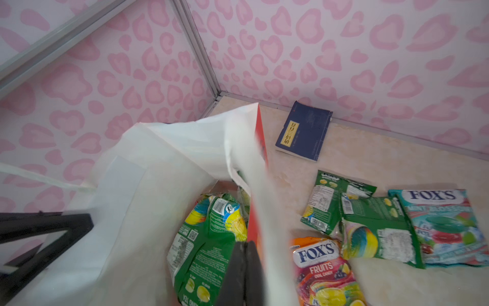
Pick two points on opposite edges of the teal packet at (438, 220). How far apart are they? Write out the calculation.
Physical size: about 14.4 cm
Edges: (438, 190), (438, 265)
Size in pixels = 265 - 190 = 75 px
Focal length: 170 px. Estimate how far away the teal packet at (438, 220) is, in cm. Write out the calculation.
Distance from the camera = focal length * physical size / size in pixels = 170 * 14.4 / 75 = 32.6 cm
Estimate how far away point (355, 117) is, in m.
0.539
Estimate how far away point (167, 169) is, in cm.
20.4
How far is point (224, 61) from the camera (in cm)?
65.2
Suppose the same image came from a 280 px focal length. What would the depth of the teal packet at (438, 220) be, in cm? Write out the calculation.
Distance from the camera = focal length * physical size / size in pixels = 280 * 14.4 / 75 = 53.8 cm
